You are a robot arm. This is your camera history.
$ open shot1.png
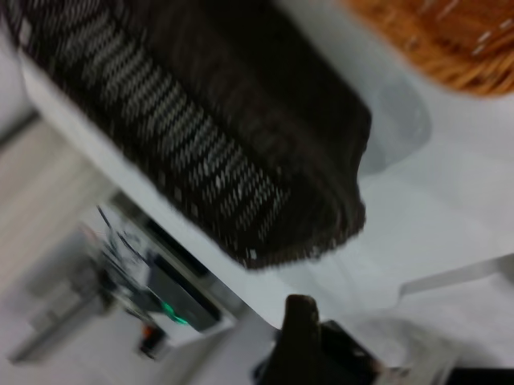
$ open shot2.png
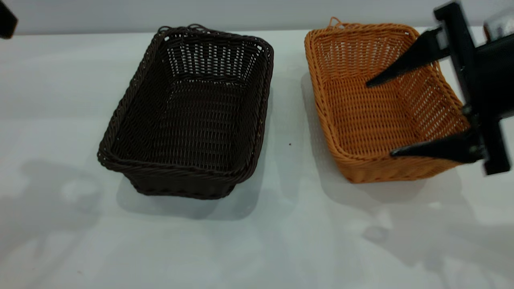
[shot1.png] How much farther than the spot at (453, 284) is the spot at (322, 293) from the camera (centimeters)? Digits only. 19.7
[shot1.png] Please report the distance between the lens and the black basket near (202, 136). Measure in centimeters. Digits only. 43.2
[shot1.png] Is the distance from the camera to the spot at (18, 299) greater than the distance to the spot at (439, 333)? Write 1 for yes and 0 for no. 1
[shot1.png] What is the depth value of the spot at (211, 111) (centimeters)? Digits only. 43.6
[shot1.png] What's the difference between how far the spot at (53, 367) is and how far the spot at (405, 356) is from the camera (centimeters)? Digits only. 138.7
